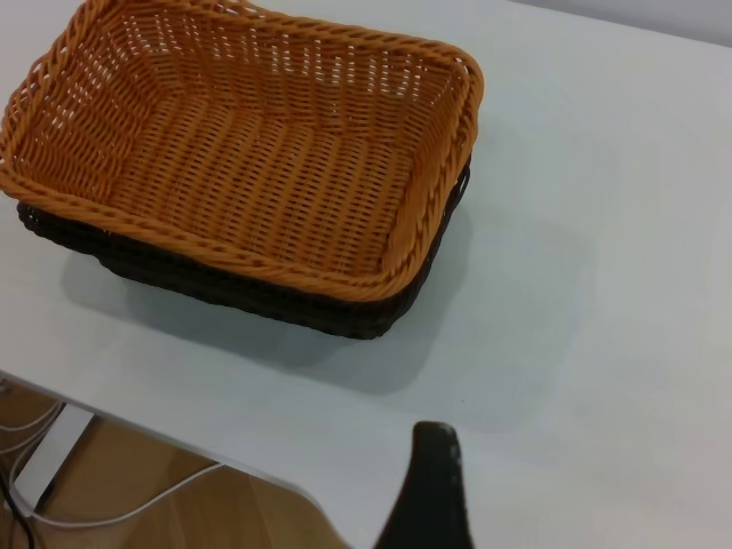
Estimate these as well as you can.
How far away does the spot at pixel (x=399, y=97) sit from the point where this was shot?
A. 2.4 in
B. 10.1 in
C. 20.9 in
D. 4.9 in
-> C
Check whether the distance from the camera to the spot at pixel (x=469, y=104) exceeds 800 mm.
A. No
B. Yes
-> A
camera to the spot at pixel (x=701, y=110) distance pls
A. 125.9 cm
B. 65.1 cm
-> B
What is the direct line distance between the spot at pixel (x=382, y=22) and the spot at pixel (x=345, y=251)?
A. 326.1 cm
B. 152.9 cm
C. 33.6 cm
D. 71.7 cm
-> C
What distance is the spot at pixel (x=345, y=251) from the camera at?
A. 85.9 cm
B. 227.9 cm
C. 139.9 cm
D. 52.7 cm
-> D
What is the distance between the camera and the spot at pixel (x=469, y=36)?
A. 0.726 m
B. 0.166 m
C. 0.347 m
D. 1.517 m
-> A
